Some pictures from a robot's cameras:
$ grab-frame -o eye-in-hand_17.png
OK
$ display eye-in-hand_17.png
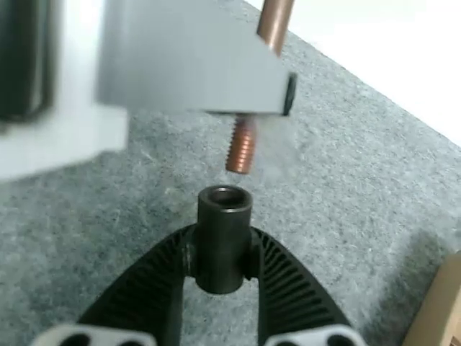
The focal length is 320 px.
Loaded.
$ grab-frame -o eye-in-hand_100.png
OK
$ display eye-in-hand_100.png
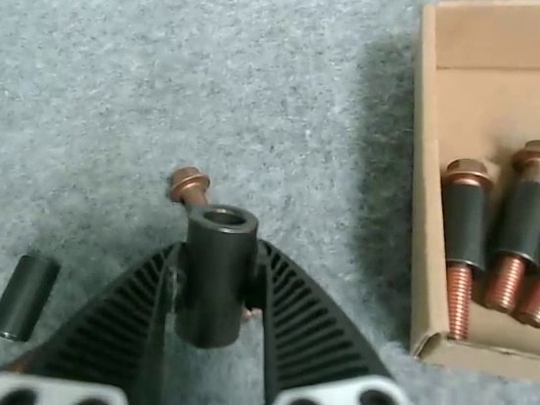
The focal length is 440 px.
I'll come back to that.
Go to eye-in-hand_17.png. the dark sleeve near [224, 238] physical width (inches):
0.8
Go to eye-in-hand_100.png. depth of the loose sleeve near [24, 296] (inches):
7.4
